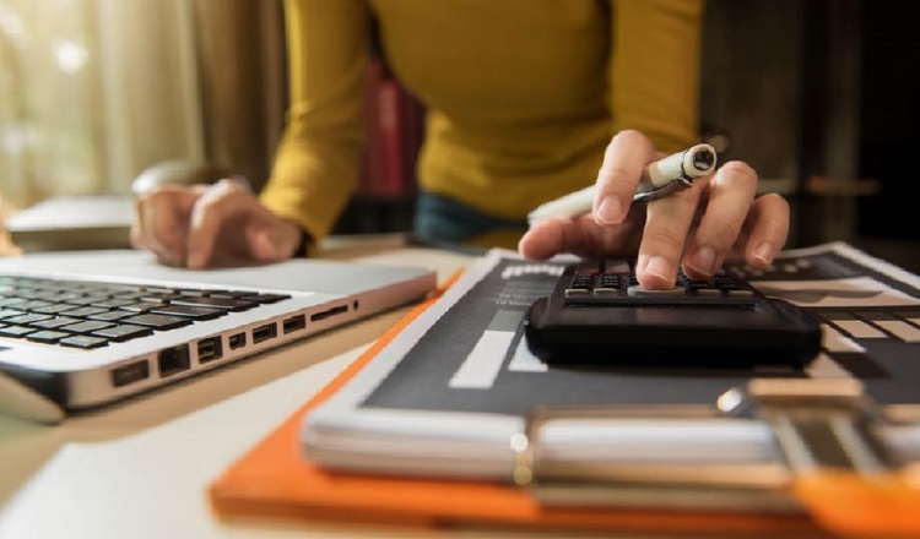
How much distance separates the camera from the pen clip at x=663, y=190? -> 45.3 centimeters.
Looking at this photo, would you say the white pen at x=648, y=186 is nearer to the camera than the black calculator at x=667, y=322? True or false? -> False.
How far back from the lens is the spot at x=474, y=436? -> 29.9 centimeters.
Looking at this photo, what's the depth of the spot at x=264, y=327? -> 42.9 centimeters.
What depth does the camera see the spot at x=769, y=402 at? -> 29.9 centimeters.
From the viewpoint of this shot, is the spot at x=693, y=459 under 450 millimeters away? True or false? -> True.
